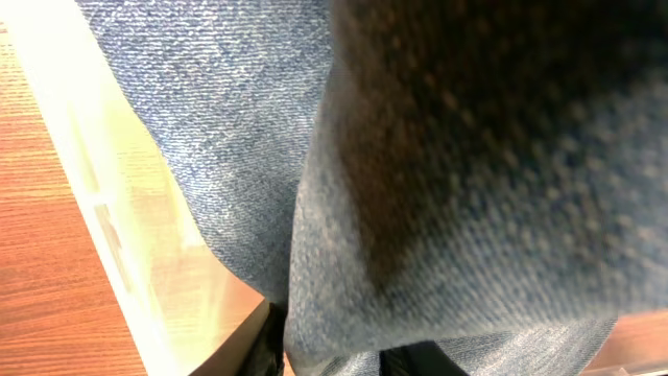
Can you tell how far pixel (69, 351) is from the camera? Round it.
11 in
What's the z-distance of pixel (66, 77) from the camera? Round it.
7 in
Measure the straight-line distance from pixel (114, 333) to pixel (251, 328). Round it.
11 in
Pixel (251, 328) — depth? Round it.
3 in
